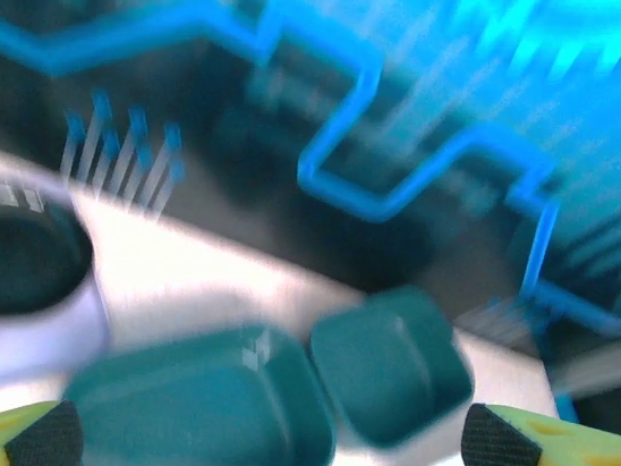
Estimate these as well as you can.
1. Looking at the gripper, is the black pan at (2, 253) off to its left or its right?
That's left.
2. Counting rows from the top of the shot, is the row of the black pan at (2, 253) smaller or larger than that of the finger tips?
The row number is smaller for the black pan at (2, 253).
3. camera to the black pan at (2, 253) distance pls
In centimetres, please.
It's 41.3 cm away.
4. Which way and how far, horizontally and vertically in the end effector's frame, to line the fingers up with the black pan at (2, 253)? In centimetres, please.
It's 25.4 cm left and 10.6 cm down in the gripper's frame.
